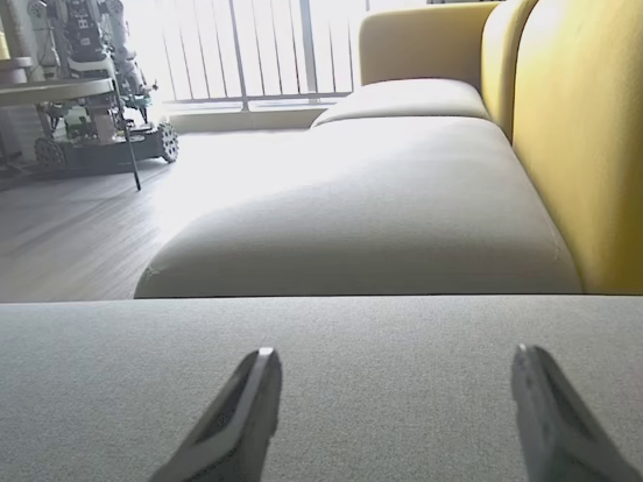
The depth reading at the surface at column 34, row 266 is 178 centimetres.
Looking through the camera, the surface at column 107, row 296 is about 152 centimetres away.
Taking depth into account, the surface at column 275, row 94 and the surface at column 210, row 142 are 68 centimetres apart.
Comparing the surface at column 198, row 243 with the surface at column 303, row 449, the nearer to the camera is the surface at column 303, row 449.
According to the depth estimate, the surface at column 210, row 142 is 332 centimetres from the camera.
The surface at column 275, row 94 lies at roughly 377 centimetres from the camera.
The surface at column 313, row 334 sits 43 centimetres from the camera.
